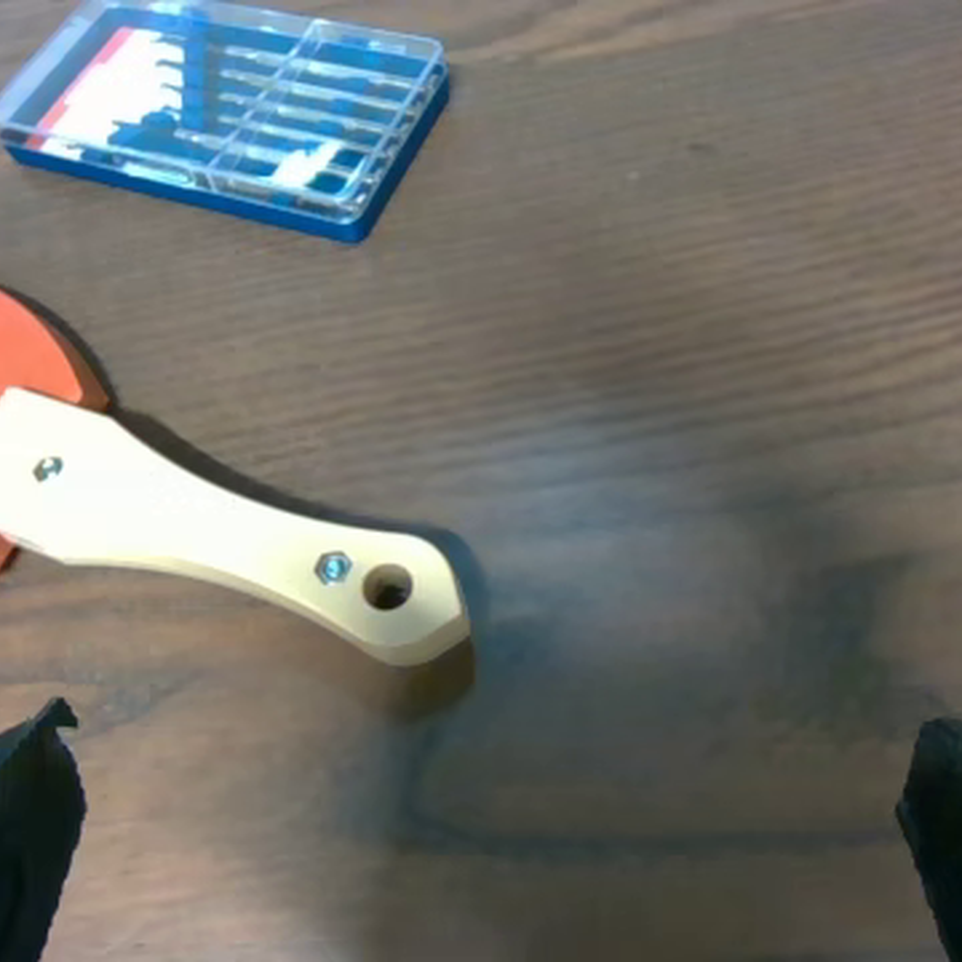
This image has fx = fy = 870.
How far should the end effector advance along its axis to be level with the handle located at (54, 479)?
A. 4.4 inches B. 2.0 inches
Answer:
A.
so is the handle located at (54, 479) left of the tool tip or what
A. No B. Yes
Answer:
B.
